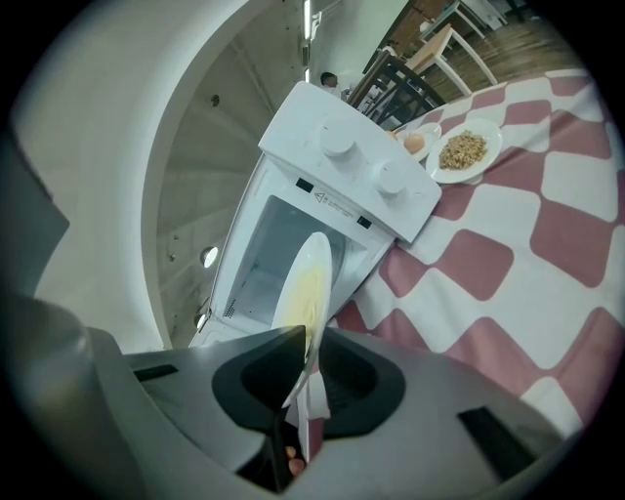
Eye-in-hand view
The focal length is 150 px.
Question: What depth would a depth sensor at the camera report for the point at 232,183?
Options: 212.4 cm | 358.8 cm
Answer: 358.8 cm

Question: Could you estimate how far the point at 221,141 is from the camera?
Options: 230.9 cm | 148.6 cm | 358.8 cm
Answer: 230.9 cm

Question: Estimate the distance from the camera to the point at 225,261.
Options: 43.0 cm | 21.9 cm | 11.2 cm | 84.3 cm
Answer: 21.9 cm

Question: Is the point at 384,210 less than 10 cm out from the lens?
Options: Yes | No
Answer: No

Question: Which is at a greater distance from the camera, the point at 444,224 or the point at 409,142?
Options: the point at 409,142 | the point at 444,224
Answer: the point at 409,142

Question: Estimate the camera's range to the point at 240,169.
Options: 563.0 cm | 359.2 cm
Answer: 359.2 cm

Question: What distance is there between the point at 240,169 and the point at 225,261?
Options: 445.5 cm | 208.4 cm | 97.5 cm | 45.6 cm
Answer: 445.5 cm

